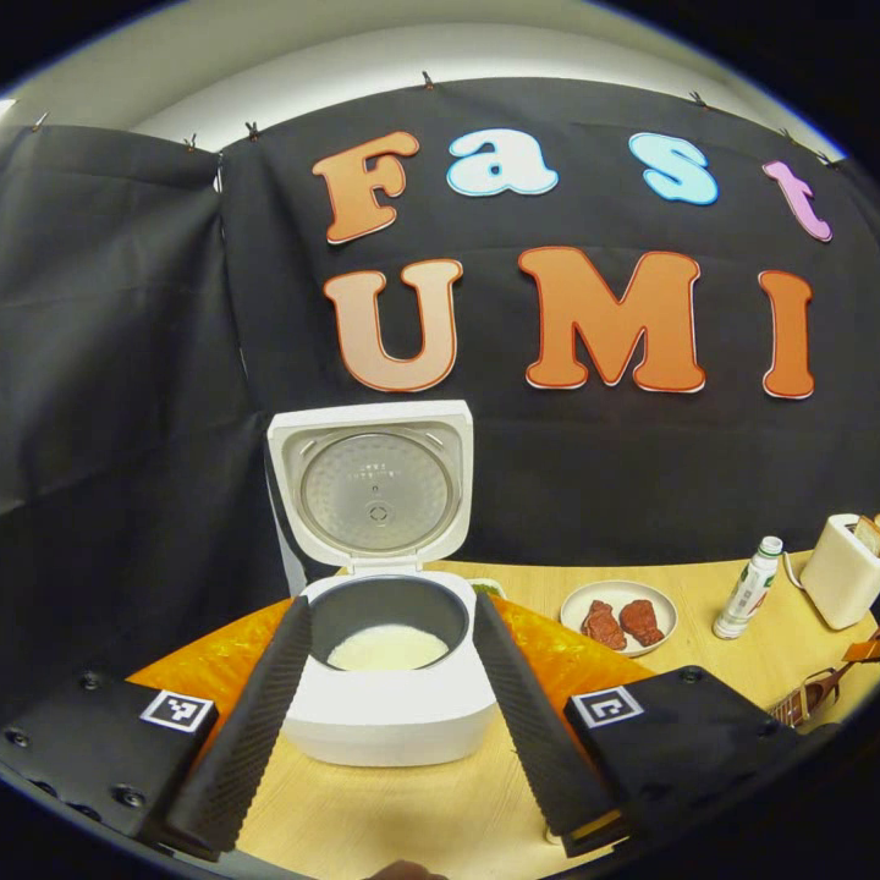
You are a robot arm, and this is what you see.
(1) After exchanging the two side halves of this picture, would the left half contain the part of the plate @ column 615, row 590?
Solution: yes
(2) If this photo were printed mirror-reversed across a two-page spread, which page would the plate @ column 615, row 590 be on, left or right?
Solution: left
